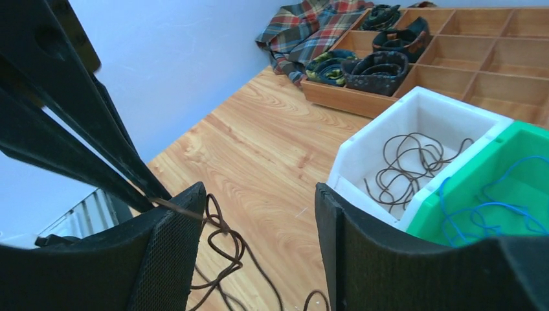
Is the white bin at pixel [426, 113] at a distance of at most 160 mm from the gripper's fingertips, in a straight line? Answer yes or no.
no
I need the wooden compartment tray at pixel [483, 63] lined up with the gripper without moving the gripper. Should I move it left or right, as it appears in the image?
left
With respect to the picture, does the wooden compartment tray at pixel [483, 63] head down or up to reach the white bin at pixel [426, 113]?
down
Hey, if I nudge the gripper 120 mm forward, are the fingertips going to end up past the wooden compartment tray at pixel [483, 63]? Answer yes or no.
no
